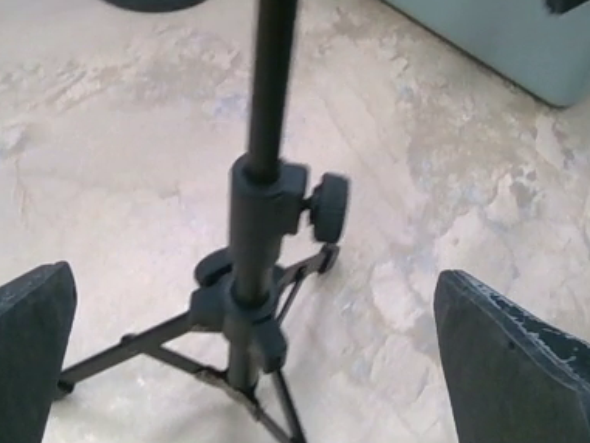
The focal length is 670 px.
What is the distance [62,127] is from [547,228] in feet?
1.024

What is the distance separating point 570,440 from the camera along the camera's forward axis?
0.269 ft

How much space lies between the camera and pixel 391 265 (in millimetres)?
384

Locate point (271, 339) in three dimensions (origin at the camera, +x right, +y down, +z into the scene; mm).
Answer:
(-9, 43, 251)

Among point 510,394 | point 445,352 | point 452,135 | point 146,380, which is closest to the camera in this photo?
point 510,394

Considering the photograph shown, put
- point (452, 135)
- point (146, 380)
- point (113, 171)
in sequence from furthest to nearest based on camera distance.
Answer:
point (452, 135) → point (113, 171) → point (146, 380)

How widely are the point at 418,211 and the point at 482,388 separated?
0.987 ft

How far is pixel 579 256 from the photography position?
0.403 meters

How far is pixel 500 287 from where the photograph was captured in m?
0.383

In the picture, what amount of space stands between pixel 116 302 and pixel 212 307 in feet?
0.380

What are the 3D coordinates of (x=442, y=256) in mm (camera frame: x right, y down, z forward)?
(85, 20, 392)

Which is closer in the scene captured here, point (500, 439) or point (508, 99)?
point (500, 439)

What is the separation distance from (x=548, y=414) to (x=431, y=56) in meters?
0.454

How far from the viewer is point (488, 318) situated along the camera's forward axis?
0.113 meters

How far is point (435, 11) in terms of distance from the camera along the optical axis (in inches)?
19.88

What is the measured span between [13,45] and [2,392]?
420 mm

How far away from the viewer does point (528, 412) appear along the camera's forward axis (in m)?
0.095

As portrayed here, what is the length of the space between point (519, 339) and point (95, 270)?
0.297 meters

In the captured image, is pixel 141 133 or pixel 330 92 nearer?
pixel 141 133

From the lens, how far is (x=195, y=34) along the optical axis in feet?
1.637

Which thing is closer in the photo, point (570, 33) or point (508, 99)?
point (570, 33)

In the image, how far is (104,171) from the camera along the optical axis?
1.334ft

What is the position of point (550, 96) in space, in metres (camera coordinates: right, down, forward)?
(0.182, -0.089, 0.472)
